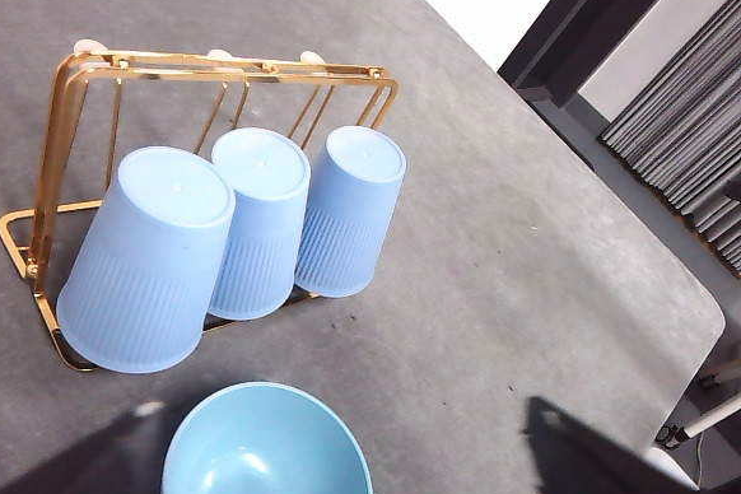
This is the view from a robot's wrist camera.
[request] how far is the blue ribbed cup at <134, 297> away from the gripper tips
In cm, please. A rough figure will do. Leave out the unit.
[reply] 20
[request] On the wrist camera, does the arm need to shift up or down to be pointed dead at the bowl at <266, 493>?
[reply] down
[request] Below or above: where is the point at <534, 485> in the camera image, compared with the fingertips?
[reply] below
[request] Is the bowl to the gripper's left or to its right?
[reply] left
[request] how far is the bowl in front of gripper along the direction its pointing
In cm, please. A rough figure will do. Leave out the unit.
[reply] 18
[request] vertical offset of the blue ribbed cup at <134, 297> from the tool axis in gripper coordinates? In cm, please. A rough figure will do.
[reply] down: 4
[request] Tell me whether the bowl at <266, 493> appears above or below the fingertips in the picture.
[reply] below
